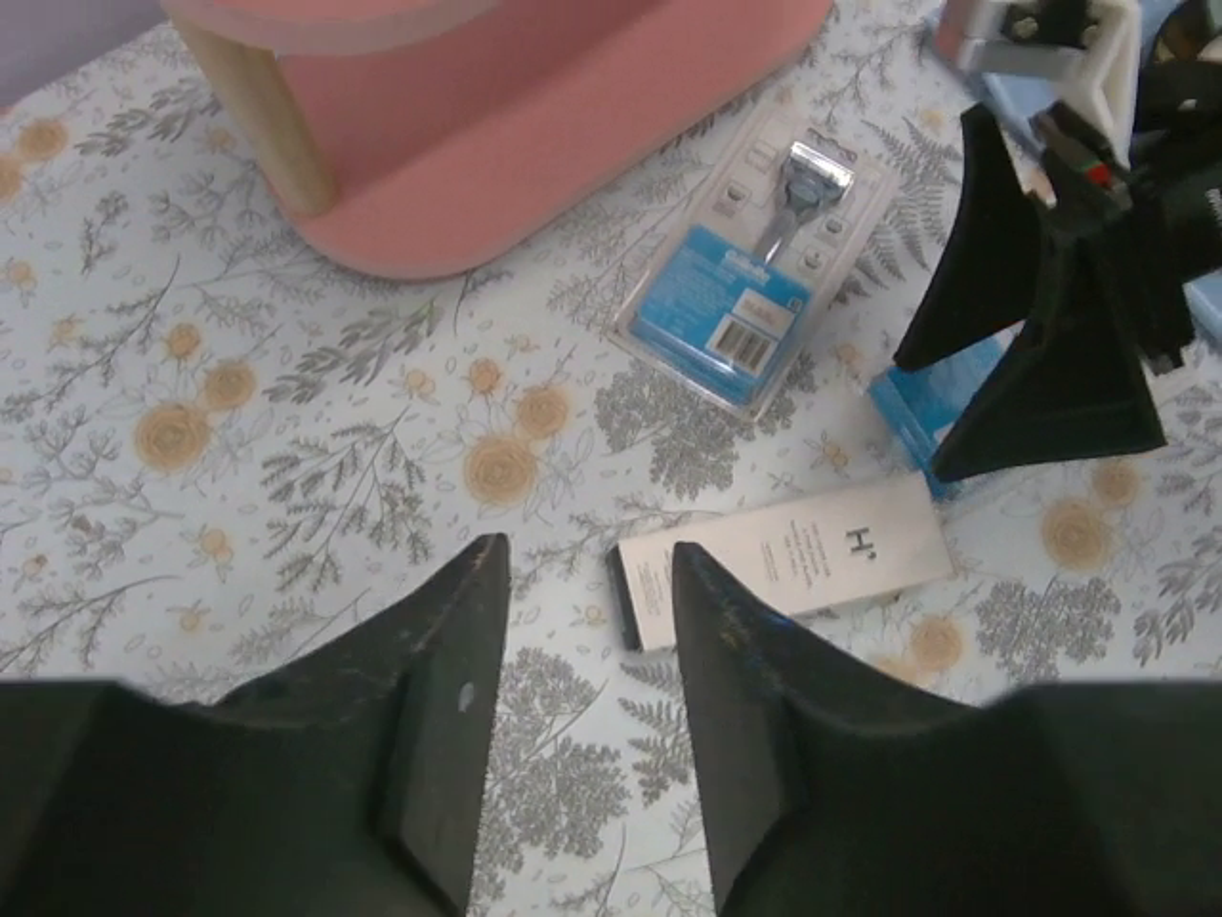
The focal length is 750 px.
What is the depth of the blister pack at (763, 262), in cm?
45.1
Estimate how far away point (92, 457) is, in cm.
40.6
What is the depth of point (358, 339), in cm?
42.8
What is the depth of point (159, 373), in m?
0.418
